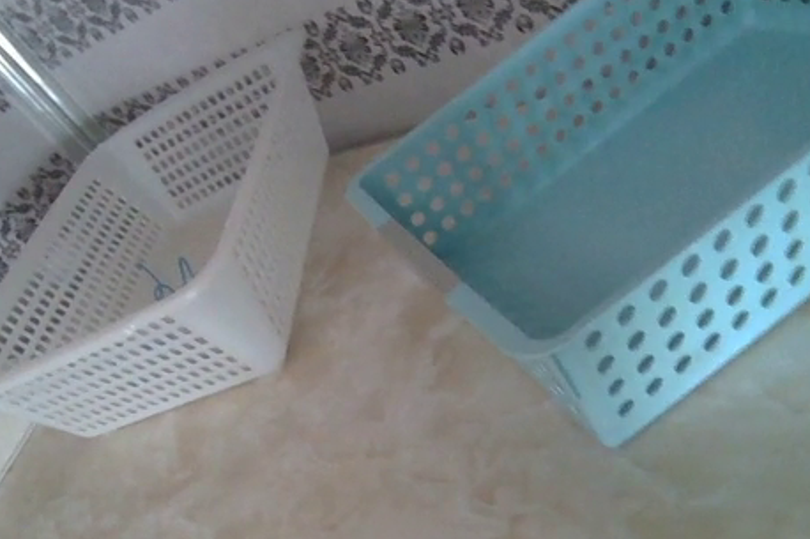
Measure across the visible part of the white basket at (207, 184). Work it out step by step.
True size: about 32.3 cm
Edge pixels: (69, 432), (302, 78)
Size in pixels = sqrt((302 - 69)^2 + (432 - 78)^2) = 424 px
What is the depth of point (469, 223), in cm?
44.0
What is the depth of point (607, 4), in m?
0.41
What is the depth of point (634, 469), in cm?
29.2
